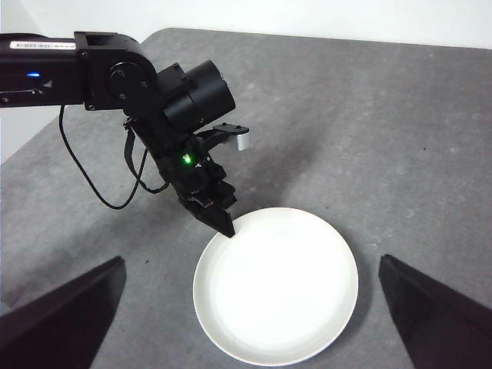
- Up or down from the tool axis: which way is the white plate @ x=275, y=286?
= down
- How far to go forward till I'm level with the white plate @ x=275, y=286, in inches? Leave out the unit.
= 10.4
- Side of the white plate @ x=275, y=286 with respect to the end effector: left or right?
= right
